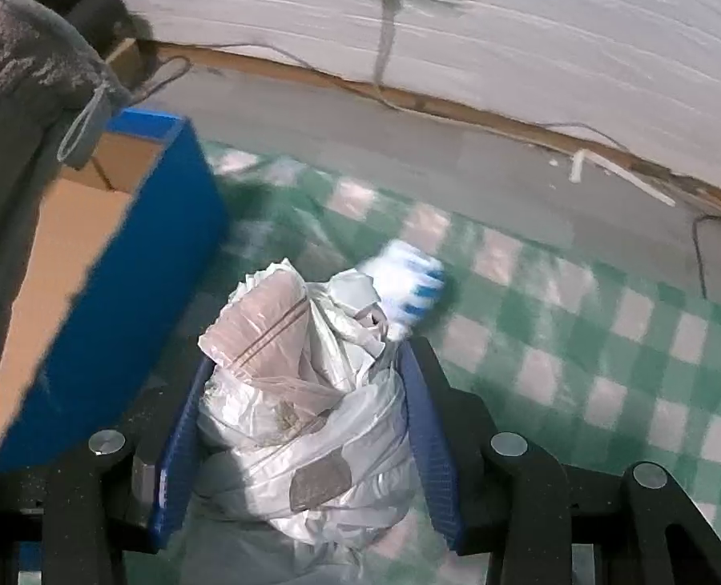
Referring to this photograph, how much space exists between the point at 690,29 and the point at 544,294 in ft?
1.933

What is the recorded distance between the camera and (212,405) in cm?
9.5

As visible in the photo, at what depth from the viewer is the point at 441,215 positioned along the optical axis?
364mm

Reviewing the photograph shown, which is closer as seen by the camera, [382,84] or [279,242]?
[279,242]

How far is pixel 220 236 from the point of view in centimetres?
36.6

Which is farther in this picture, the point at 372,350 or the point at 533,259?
the point at 533,259

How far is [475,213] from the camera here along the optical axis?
83.3cm

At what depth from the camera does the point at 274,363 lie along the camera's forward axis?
0.097 m

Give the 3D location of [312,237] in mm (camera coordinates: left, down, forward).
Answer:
(35, -40, 357)

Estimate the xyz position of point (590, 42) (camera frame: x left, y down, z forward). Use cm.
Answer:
(-38.5, -38.7, 66.5)

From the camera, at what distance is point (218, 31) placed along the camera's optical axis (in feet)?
2.999

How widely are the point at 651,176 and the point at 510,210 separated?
0.328 m

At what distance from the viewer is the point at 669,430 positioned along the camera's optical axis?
312mm

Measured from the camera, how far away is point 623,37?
24.78 inches

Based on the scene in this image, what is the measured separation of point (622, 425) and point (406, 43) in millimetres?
737

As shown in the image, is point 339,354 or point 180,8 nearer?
point 339,354

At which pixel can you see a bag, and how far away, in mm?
[312,429], 95 mm

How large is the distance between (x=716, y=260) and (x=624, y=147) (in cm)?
29.1
